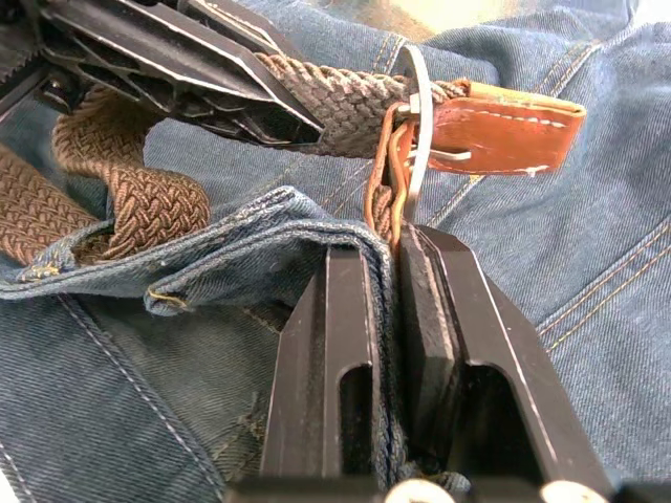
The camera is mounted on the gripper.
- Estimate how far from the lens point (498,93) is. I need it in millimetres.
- ~106 millimetres
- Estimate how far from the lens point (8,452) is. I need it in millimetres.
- ~111 millimetres
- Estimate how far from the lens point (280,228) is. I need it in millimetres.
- ~84 millimetres
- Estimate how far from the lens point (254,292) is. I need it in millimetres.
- ~102 millimetres
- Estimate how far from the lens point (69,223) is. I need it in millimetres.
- ~145 millimetres
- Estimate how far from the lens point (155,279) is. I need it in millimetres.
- ~98 millimetres
